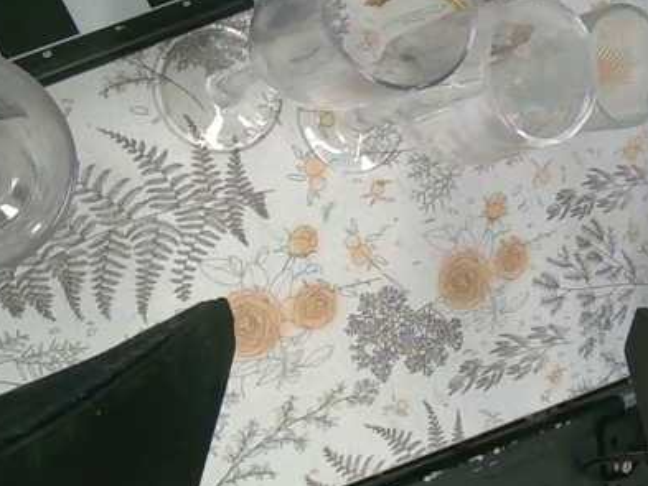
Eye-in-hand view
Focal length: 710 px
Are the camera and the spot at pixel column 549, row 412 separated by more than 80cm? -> Nope.
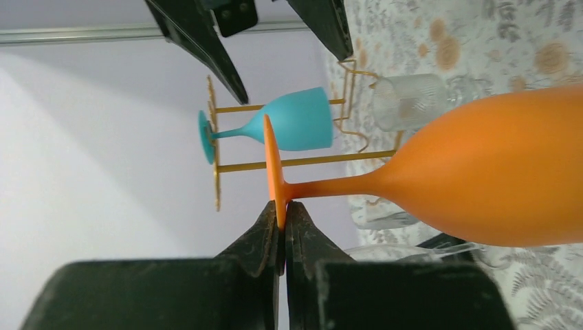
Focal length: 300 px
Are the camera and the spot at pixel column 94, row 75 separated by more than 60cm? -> Yep.
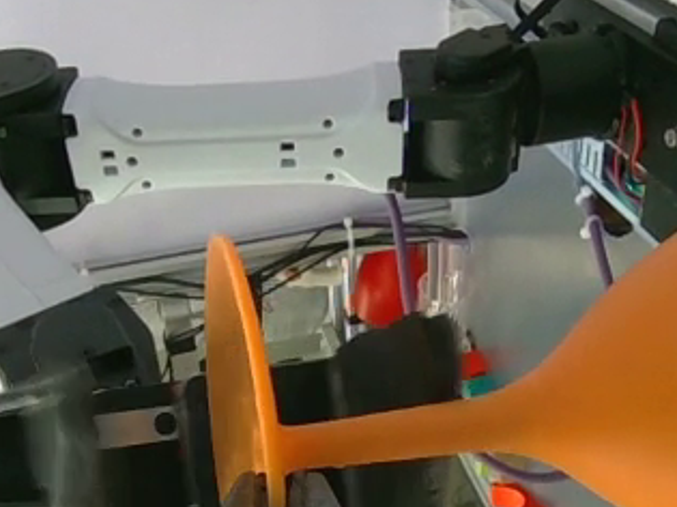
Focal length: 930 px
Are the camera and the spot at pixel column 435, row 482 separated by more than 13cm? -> Yep.
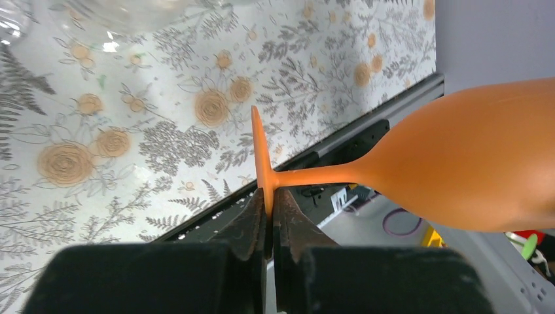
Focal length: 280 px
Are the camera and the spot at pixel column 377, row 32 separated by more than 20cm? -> Yep.
